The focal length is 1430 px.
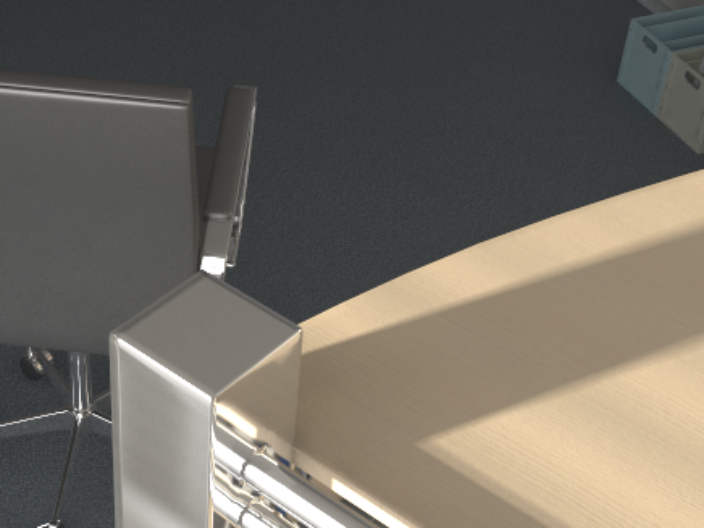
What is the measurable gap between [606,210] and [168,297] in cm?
37

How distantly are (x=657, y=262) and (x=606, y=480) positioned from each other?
0.21 metres

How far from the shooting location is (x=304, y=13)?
164 inches

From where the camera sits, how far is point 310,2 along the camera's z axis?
4.21 metres

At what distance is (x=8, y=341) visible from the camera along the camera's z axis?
7.46ft

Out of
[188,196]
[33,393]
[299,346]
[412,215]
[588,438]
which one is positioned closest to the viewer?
[299,346]

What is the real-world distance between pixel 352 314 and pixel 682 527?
24 cm

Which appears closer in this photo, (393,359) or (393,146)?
(393,359)

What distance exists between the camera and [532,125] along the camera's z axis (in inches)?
149

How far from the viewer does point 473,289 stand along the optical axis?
36.4 inches

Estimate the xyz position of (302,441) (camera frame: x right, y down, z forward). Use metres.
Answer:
(-0.03, 0.10, 0.81)

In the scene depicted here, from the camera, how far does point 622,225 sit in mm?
993

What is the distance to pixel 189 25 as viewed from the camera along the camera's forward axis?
4058 millimetres

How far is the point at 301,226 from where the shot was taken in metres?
3.37

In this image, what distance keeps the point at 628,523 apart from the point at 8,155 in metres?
1.36

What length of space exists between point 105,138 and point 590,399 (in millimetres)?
1176

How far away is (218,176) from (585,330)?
1392mm

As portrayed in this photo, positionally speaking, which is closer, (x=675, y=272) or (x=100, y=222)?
(x=675, y=272)

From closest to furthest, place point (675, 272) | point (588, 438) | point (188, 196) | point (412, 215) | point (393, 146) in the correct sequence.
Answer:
point (588, 438), point (675, 272), point (188, 196), point (412, 215), point (393, 146)

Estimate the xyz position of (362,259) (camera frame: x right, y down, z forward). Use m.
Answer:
(0.02, -0.01, 3.30)

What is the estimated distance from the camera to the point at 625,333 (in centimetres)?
90

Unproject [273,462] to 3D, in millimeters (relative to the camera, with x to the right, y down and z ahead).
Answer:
(-42, 106, 765)

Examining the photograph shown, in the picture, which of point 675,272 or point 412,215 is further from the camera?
point 412,215
